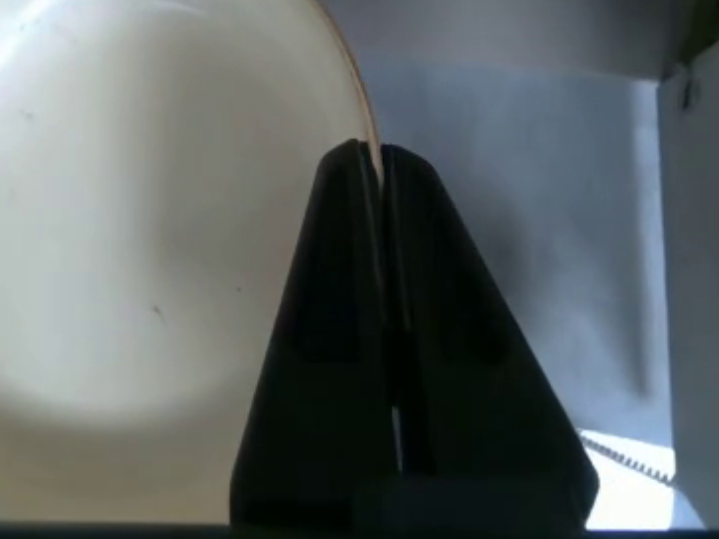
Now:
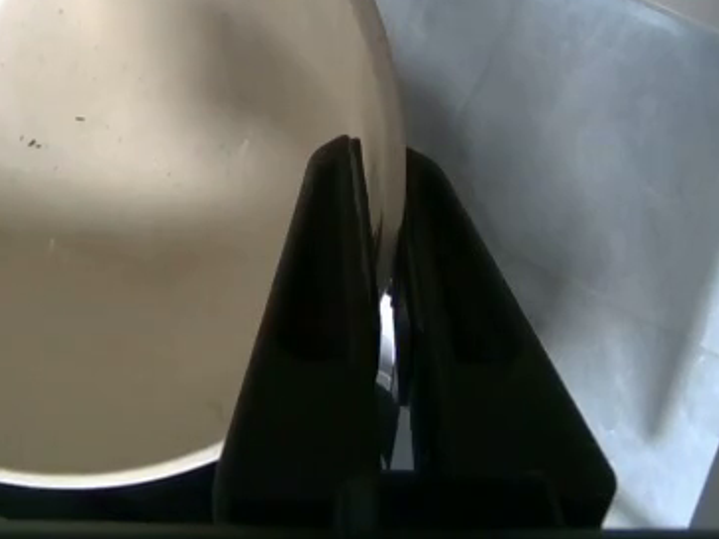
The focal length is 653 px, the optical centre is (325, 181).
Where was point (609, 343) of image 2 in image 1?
[577, 327]
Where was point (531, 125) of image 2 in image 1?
[462, 172]
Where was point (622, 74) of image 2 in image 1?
[516, 115]
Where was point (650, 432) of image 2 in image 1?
[640, 393]
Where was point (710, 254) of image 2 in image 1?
[631, 232]
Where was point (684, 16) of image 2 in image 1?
[519, 65]
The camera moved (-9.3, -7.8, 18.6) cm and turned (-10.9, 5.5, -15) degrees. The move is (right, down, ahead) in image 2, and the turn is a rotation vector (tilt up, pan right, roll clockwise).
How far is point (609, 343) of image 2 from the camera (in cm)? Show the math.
In image 1: (577, 327)
Lens distortion: small
Corrected for the turn = (577, 327) rotated by (10.9, -5.5, 15) degrees = (474, 248)
Disparity in x = 474 - 609 = -135 px
Pixels from centre = 474 - 325 = 149 px
Depth = (focal length * move right - pixels from centre * move ahead) / disparity = (653 * (-9.3) - 149 * 18.6) / (-135) = (-6072.9 - 2771.4) / (-135) = -8844.3 / (-135) = 65.5 cm
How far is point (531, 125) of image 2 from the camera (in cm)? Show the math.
In image 1: (462, 172)
Lens distortion: small
Corrected for the turn = (462, 172) rotated by (10.9, -5.5, 15) degrees = (414, 76)
Disparity in x = 414 - 531 = -117 px
Pixels from centre = 414 - 325 = 89 px
Depth = (focal length * move right - pixels from centre * move ahead) / disparity = (653 * (-9.3) - 89 * 18.6) / (-117) = (-6072.9 - 1655.4) / (-117) = -7728.3 / (-117) = 66.1 cm
